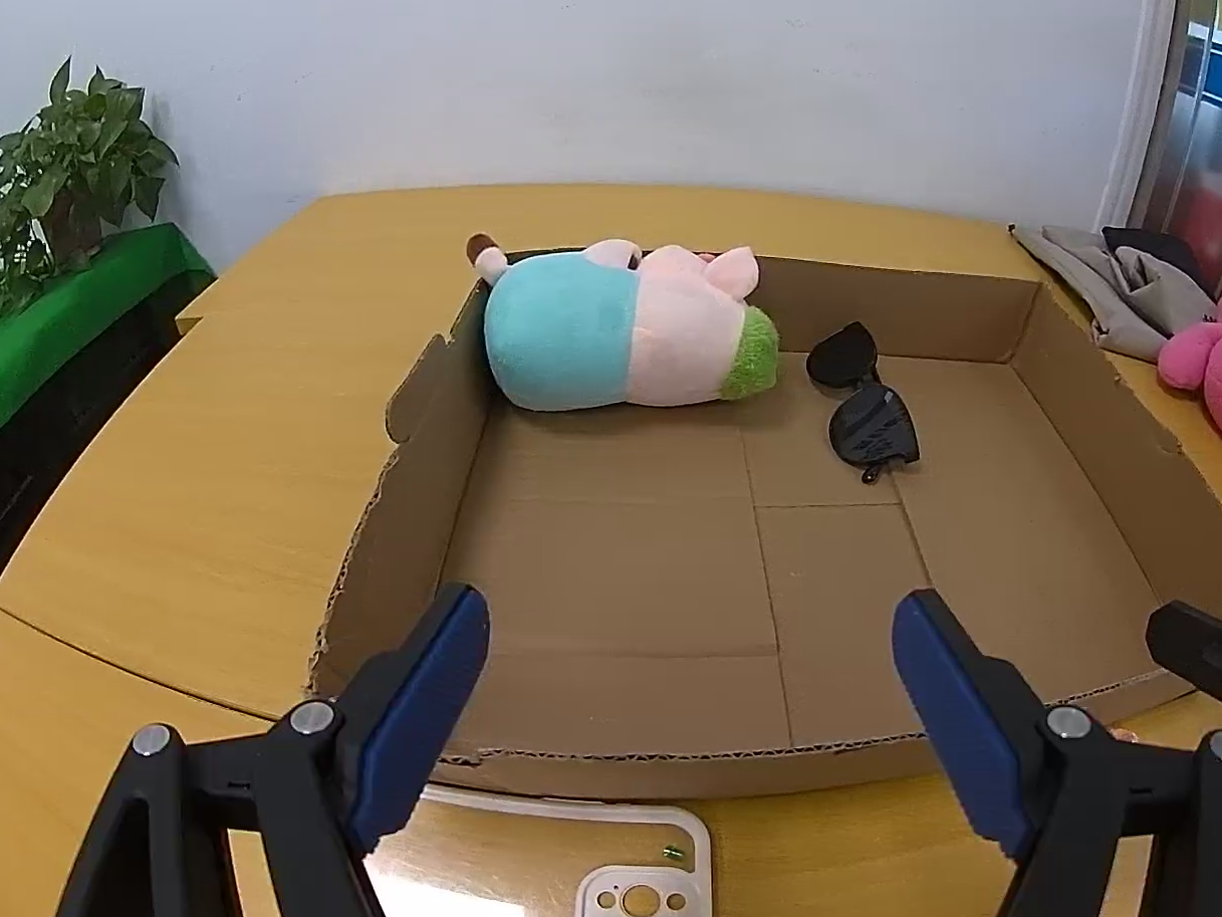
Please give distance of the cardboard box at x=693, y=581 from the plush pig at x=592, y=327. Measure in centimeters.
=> Around 14.9 cm, point to point.
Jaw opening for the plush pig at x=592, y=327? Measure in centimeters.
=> 9.9 cm wide.
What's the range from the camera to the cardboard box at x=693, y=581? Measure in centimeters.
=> Roughly 29.9 cm from the viewpoint.
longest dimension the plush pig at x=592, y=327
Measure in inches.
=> 6.7 in end to end.
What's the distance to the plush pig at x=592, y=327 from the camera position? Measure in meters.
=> I'd estimate 0.343 m.
